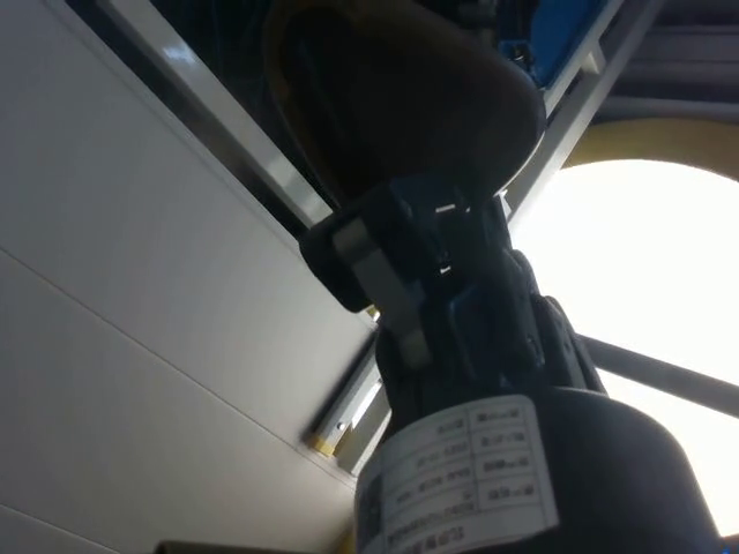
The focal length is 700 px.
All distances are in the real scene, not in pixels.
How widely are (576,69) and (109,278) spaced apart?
167.8 centimetres

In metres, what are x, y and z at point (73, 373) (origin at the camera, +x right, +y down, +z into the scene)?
(-0.603, 0.169, 1.430)

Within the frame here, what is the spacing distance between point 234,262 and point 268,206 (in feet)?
0.908

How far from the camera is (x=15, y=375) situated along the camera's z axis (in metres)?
1.351

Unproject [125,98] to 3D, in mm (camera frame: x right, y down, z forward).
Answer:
(-460, -357, 1321)

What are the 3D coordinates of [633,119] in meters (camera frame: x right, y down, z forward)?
(0.910, -0.593, 2.463)

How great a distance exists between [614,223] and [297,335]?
113.3 centimetres

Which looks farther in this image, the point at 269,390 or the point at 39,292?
the point at 269,390

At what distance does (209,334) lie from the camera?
1.624 m

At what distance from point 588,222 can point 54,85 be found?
1.707m

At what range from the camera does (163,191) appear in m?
1.434

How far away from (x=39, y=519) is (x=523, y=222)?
175.1 centimetres

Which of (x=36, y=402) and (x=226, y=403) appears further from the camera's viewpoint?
(x=226, y=403)

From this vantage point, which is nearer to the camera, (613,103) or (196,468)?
(196,468)

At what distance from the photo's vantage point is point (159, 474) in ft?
5.438

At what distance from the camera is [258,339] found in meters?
1.728

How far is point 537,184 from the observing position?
2.451m

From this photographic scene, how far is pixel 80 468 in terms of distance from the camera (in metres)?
1.505

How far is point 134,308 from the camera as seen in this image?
4.847 feet

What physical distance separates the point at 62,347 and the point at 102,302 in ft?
0.373

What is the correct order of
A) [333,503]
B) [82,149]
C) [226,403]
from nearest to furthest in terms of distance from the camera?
[82,149] < [226,403] < [333,503]

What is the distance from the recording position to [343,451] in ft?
6.671

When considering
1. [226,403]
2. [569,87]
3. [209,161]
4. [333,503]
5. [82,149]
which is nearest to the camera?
[82,149]
